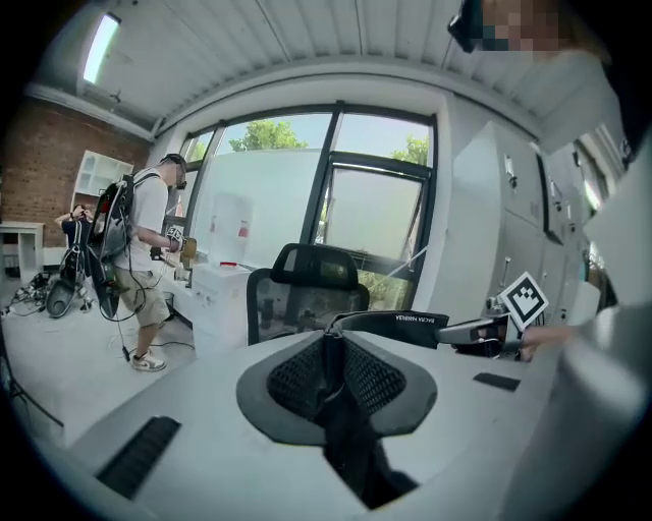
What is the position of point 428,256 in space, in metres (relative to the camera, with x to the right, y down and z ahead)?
(0.711, -0.017, 0.977)

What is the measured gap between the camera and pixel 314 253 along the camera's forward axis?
60.0 cm

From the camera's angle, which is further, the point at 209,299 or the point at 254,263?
the point at 254,263

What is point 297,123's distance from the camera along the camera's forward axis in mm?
1302

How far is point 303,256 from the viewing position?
1.932 ft

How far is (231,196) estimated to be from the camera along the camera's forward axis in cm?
78.8

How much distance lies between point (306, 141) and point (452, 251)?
1531 millimetres

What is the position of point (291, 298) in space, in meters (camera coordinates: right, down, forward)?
(-0.138, 0.151, 0.570)

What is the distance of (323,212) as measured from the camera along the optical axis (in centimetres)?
132.1

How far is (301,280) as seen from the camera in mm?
587

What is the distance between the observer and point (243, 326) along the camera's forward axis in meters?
1.000

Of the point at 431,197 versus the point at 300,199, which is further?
the point at 300,199

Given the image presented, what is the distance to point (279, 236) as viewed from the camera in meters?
1.299

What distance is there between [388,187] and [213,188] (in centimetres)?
193.0

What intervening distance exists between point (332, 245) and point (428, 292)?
837 mm

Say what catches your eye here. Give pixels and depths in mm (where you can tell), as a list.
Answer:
- bag [397,328]
- chair [305,291]: 589 mm

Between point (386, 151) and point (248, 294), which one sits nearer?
point (248, 294)

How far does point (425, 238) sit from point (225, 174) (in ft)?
6.991
